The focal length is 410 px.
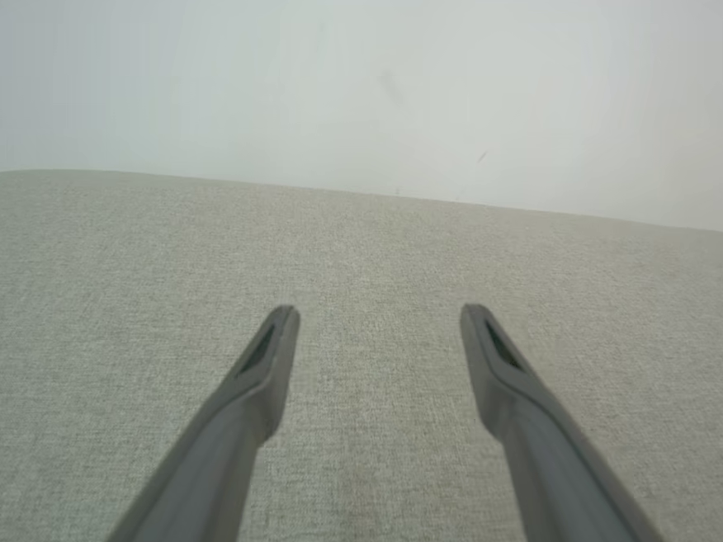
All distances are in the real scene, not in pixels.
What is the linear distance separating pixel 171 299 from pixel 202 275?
0.03 metres

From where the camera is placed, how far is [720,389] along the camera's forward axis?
0.23 metres

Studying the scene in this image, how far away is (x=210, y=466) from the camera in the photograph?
64 millimetres

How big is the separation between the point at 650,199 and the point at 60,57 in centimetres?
91.0

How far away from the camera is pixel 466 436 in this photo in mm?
188

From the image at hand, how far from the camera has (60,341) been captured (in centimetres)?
20.2

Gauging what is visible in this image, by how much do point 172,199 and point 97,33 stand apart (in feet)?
0.99

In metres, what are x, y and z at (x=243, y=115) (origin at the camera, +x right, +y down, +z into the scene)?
(-0.158, -0.208, 0.537)

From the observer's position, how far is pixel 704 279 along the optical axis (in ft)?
1.13

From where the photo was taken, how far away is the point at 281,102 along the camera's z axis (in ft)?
1.75

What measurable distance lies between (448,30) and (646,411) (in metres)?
0.48

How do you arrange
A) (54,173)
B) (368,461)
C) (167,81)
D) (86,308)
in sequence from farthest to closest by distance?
(167,81) > (54,173) > (86,308) > (368,461)

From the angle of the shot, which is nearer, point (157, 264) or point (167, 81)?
point (157, 264)

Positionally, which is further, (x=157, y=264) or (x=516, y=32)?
(x=516, y=32)

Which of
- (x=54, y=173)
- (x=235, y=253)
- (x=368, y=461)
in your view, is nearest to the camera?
(x=368, y=461)

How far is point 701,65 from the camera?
563 mm

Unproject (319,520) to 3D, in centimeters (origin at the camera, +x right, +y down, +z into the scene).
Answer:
(-1.6, 9.4, 15.4)

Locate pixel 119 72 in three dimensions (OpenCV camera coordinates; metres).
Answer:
(-0.304, -0.250, 0.494)

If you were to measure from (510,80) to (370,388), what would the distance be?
516 mm

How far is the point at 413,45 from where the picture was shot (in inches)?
20.11

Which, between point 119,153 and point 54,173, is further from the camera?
point 119,153

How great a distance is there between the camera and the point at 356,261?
0.941 feet

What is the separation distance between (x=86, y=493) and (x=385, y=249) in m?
0.22
